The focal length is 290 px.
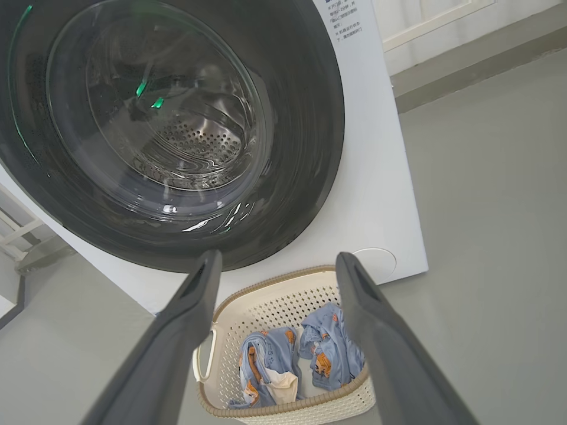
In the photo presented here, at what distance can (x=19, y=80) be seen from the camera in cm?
31.9

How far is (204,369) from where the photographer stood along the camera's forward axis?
1.512 feet

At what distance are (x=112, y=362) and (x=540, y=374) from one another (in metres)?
0.865

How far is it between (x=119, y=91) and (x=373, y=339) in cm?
43.8

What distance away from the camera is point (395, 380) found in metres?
0.063

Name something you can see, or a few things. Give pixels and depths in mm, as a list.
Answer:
- door (299, 147): 358 mm

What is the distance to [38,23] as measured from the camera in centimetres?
28.3

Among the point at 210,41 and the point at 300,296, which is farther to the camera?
the point at 300,296

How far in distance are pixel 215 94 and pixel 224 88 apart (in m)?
0.018

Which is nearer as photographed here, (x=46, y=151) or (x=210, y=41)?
(x=210, y=41)

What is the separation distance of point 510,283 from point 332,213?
12.54 inches

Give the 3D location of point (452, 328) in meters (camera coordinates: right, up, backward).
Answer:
(0.269, -0.185, -0.469)

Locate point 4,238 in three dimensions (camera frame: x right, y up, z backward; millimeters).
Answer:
(-1580, -149, -1533)

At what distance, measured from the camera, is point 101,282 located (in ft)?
3.568

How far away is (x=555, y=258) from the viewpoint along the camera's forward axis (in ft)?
1.586

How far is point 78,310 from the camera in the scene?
0.997 m

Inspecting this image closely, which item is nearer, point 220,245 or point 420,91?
point 220,245

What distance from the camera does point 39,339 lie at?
97.4 centimetres
